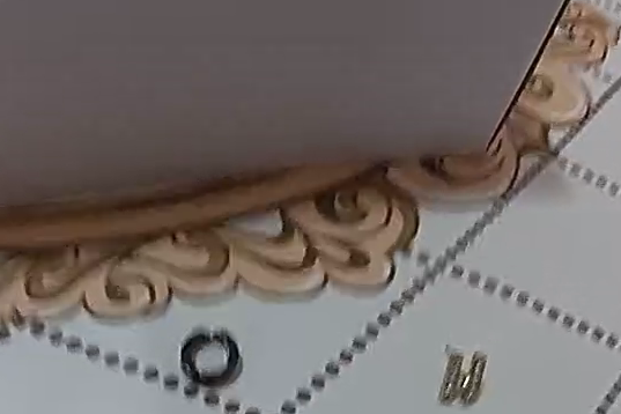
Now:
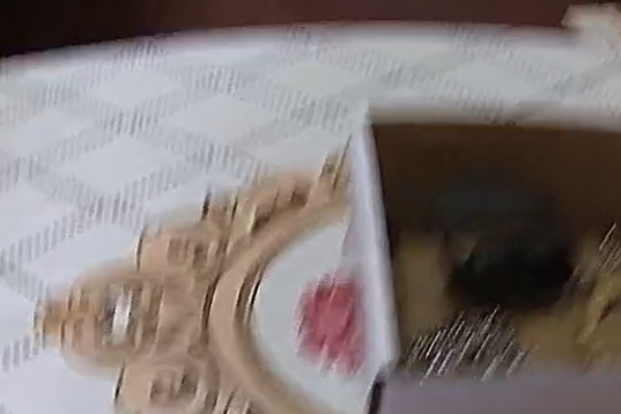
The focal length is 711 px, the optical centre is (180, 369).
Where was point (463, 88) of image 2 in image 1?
out of view
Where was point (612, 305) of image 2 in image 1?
hidden
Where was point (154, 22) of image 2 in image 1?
out of view
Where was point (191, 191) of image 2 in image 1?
out of view
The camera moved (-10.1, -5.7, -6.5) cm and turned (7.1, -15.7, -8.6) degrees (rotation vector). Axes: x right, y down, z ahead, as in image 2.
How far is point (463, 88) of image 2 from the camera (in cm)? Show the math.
Match in image 1: out of view, so can't triangulate
Depth ~ 36.8 cm
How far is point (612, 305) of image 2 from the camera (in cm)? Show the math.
Match in image 1: hidden, so can't triangulate
Depth ~ 27.7 cm
